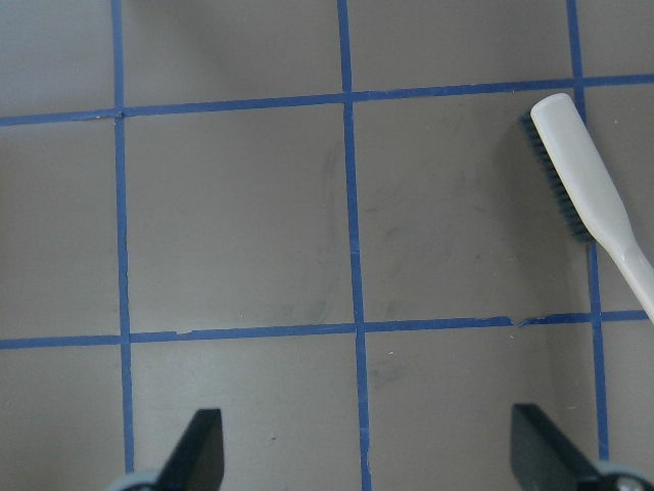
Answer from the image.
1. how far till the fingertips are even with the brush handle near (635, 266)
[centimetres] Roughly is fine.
26
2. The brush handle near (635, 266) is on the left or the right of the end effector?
right
